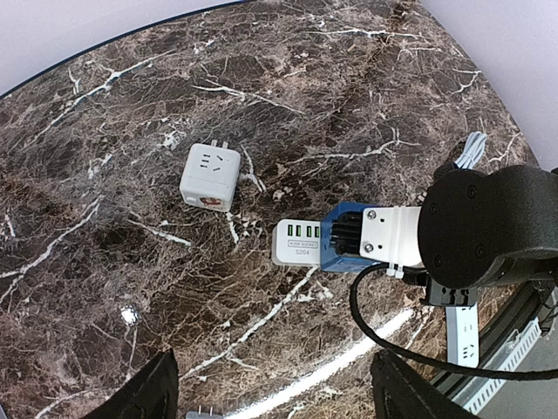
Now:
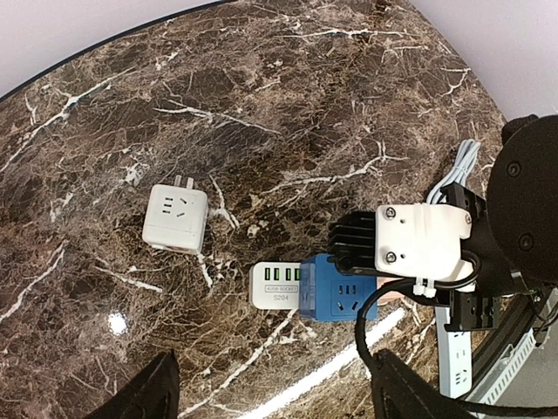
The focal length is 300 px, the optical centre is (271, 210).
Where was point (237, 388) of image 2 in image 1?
[254, 342]
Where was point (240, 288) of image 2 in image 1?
[263, 246]
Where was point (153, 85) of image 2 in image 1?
[191, 66]
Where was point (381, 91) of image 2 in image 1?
[396, 84]
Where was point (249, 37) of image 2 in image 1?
[279, 31]
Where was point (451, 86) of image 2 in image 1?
[461, 85]
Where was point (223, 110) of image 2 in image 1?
[255, 91]
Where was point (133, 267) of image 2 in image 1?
[165, 221]
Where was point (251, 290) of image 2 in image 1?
[274, 246]
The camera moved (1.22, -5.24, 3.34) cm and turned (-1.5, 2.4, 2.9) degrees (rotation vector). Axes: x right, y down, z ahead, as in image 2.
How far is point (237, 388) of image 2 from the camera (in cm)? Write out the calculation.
Match in image 1: (254, 342)
Lens distortion: too large to triangulate
Estimated depth ≈ 29.1 cm
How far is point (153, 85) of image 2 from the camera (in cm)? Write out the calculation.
Match in image 1: (191, 66)
Lens distortion: too large to triangulate
Estimated depth ≈ 36.8 cm
